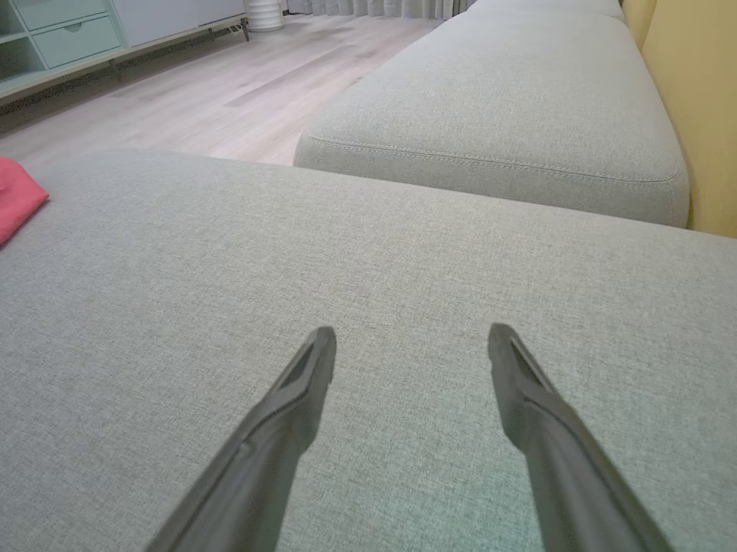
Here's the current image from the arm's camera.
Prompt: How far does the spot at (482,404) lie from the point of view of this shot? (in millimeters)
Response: 172mm

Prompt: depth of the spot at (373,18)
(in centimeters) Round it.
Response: 335cm

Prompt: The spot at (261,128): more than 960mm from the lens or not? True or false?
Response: True

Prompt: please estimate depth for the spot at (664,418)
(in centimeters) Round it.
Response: 16cm

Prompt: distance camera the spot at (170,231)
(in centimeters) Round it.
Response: 32cm

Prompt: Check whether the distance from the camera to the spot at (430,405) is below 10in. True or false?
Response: True

